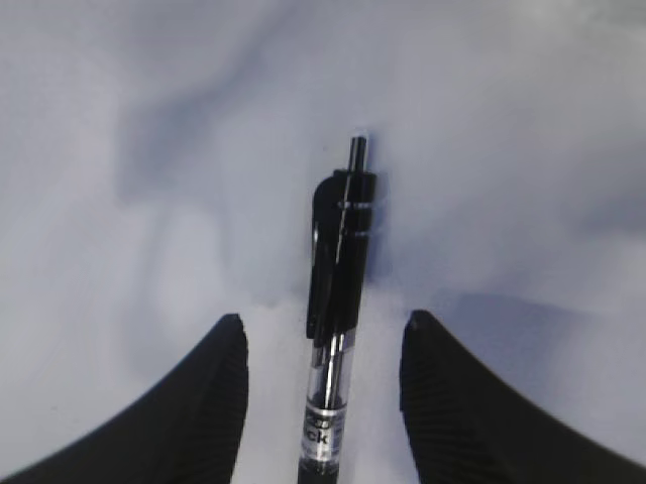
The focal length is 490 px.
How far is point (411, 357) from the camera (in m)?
0.10
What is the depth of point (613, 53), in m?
0.12
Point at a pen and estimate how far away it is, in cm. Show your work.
Pixel: (341, 206)
Endpoints: (308, 307), (358, 313)
Size in pixels = sqrt((358 - 308)**2 + (313 - 307)**2) = 50 px
Real size ~ 1.4 cm
Distance from the camera = focal length * real size / size in pixels = 490 * 1.4 / 50 = 13.7 cm
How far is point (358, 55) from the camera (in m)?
0.13
